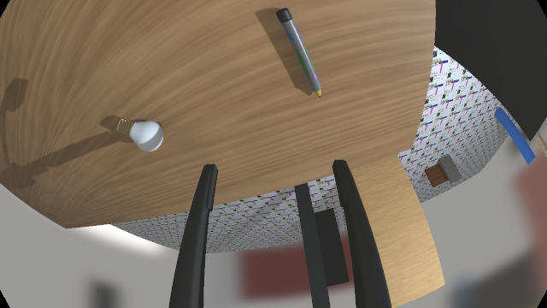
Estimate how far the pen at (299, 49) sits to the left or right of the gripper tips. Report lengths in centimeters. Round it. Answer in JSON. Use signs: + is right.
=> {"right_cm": 2}
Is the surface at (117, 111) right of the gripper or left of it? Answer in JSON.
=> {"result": "left"}
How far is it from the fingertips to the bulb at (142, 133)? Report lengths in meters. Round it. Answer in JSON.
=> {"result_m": 0.14}
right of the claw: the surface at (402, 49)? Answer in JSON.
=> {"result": true}
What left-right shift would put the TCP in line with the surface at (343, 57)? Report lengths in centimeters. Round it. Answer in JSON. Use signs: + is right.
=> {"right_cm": 6}
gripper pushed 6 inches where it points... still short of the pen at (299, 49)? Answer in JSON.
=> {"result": false}
